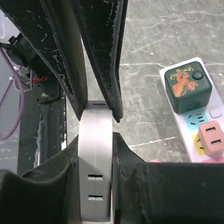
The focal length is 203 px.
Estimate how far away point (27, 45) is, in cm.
39.6
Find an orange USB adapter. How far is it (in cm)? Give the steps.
Pixel: (212, 139)
Opposite edges: (206, 122), (218, 154)
Span in the image = sqrt((218 - 206)^2 + (154 - 122)^2) = 34 px
Actual span: about 4.4 cm
Depth = focal length * actual span / span in the image = 203 * 4.4 / 34 = 26.3 cm
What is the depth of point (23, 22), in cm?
7.4
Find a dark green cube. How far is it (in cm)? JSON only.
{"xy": [187, 86], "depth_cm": 29.4}
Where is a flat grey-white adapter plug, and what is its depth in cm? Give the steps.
Pixel: (95, 154)
Opposite edges: (79, 161), (111, 161)
Span in the image = 111 - 79 = 32 px
Actual span: about 1.6 cm
Depth = focal length * actual span / span in the image = 203 * 1.6 / 32 = 10.2 cm
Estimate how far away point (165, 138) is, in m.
0.36
